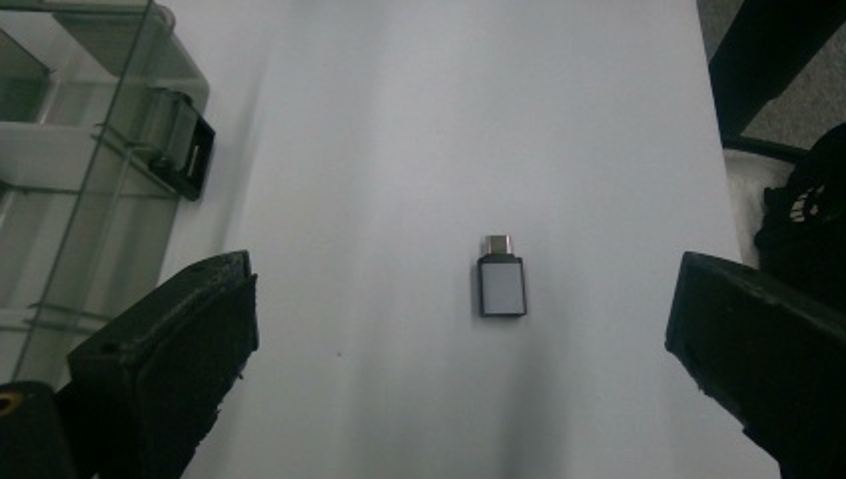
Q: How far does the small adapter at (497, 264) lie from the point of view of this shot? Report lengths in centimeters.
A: I'd estimate 13.8cm.
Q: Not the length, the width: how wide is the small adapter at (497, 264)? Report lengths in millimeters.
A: Somewhere near 14mm.
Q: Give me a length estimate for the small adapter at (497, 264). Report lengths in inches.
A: Looks like 1.0in.
